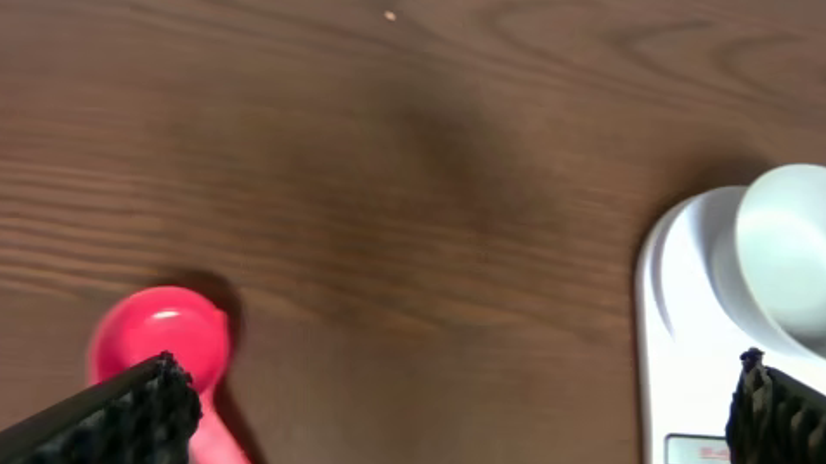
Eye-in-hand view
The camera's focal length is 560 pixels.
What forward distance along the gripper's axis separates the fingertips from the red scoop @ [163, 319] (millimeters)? Approximately 174 mm.
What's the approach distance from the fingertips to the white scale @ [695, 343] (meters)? Approximately 0.186 m.
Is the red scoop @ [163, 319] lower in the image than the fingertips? No.
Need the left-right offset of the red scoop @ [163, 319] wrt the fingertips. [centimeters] Left: 16.5 cm.
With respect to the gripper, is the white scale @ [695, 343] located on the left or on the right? Right.
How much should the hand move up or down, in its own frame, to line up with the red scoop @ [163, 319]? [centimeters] Down: 12.2 cm.
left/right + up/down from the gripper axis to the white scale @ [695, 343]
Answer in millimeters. Right: 134 mm / down: 148 mm.
